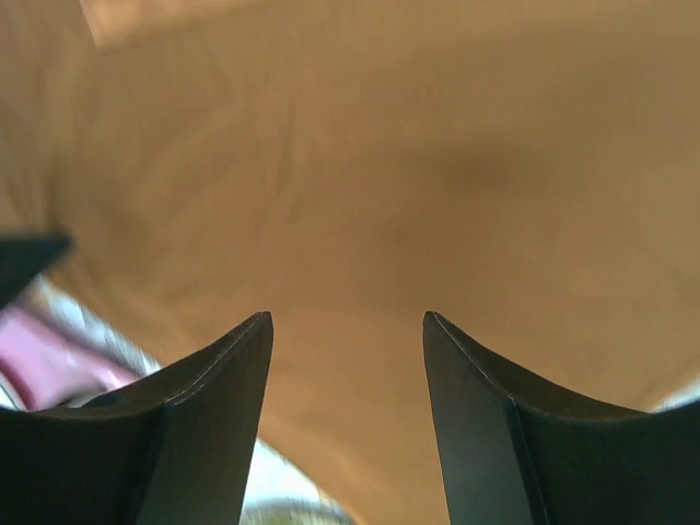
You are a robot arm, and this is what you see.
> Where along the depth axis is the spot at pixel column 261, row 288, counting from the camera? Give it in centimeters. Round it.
29
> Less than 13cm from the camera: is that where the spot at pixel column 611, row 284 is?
Nope.
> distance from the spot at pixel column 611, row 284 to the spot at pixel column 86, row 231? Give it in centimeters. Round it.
36
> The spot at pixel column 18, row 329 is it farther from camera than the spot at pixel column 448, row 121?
Yep.
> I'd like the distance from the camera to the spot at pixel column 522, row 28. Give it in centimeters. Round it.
18
